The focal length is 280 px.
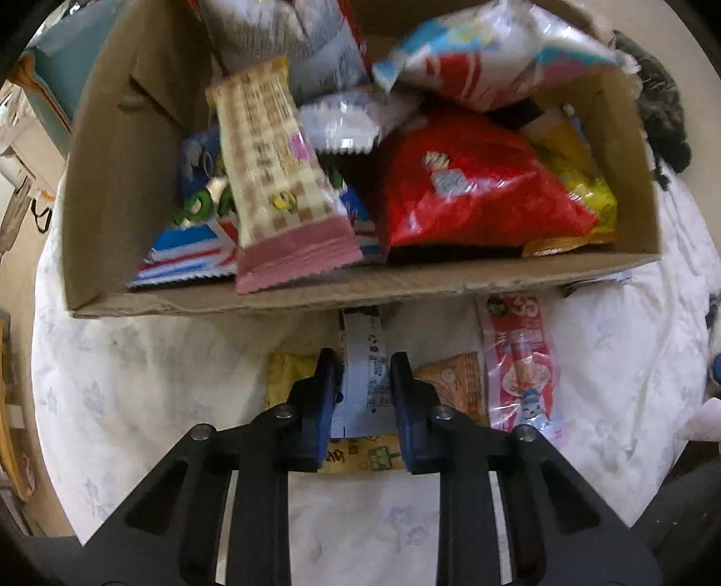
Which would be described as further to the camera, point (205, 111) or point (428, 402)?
point (205, 111)

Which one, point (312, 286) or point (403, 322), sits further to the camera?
point (403, 322)

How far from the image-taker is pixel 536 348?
0.15 meters

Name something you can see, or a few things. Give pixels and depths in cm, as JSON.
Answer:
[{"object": "pink-and-red pouch", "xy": [518, 361], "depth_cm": 14.2}, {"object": "open cardboard box", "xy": [316, 293], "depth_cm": 6.9}, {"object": "blue striped packet", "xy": [189, 248], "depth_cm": 9.3}, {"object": "red bag", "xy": [469, 199], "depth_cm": 8.8}, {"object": "bed", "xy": [149, 374], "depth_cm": 11.7}, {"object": "checked cream-and-pink wrapper", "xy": [280, 180], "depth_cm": 7.2}]

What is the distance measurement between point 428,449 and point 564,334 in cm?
14.7

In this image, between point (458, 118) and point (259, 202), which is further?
point (458, 118)

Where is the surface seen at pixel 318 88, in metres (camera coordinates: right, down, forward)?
(-0.021, -0.096, 0.107)

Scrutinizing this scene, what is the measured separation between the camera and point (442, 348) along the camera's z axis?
14.1 cm

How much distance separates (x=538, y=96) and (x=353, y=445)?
0.620 ft

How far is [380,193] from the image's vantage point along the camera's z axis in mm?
95

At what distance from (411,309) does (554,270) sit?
8.1 centimetres

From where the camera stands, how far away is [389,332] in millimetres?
141

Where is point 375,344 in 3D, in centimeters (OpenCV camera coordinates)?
(0.6, 2.4, 11.7)

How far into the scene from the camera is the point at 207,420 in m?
0.12

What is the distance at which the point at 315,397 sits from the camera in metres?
0.09

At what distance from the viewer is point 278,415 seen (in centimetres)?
7.5

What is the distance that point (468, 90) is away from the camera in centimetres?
8.5

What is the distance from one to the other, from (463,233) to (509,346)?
0.296 feet
